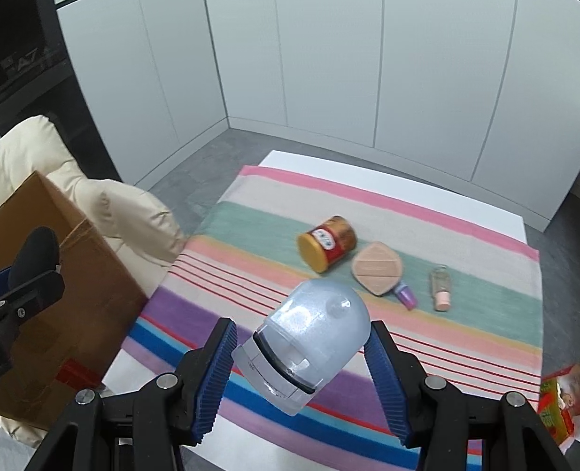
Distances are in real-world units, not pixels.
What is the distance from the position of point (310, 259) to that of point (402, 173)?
1.042 m

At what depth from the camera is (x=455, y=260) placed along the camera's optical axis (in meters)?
0.388

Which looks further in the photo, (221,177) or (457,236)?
(221,177)

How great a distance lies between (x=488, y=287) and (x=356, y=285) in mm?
206

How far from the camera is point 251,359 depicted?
4.39 inches

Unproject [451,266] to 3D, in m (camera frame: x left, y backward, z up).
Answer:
(-0.241, -0.382, -0.044)

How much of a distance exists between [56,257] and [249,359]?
0.445 ft

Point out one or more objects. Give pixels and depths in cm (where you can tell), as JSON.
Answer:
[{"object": "beige diamond-shaped puff", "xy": [378, 267], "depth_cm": 35.1}, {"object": "red-and-white bag", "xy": [578, 397]}, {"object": "white table", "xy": [296, 159], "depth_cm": 58.3}, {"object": "yellow-lidded jar", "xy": [328, 242], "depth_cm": 36.5}, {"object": "translucent dome-shaped plastic container", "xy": [310, 336], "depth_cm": 10.4}, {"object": "little glass bottle", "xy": [441, 289]}]

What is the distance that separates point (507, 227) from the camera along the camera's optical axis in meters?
0.422

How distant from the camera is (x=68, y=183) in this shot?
51.7 centimetres

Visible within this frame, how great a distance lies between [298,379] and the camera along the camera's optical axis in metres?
0.099

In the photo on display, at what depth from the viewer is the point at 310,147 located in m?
1.436

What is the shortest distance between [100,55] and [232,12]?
649mm

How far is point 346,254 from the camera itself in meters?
0.412

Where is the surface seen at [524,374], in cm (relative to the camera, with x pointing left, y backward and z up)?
(-31.1, -25.5, -17.9)

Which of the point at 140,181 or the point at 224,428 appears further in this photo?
the point at 140,181

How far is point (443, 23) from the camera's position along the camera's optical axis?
0.692 meters

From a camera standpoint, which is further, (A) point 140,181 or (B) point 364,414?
(A) point 140,181
